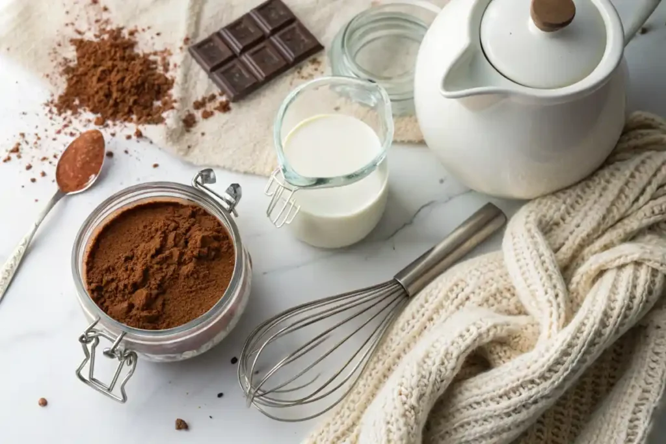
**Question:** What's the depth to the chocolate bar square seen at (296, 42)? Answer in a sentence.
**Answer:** I'd estimate 787 millimetres.

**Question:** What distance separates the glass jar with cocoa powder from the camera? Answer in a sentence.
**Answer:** It's roughly 649 millimetres from the lens.

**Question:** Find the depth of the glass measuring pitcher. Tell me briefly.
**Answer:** Estimated at 717 millimetres.

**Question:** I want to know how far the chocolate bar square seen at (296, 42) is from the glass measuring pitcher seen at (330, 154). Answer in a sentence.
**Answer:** The distance is about 111 millimetres.

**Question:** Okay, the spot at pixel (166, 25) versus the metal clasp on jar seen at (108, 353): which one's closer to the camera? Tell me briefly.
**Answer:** Looks like the metal clasp on jar seen at (108, 353).

